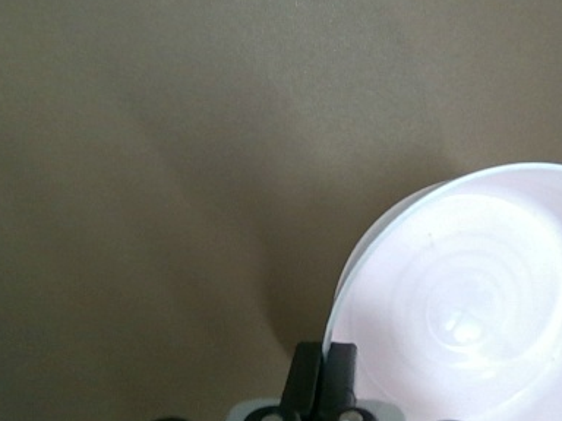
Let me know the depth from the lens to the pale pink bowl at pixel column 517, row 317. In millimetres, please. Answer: 202 millimeters
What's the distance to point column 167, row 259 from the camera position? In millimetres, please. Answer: 270 millimeters
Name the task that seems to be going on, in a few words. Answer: Picking up or moving a bowl
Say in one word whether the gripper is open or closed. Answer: Closed
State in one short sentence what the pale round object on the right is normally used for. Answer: It is normally used for holding food.
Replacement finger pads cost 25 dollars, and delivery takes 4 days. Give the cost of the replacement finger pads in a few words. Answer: 25 dollars
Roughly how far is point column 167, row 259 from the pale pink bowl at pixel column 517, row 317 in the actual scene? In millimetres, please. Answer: 154 millimeters
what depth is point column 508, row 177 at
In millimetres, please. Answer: 172 millimeters
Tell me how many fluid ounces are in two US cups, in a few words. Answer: 16 fluid ounces
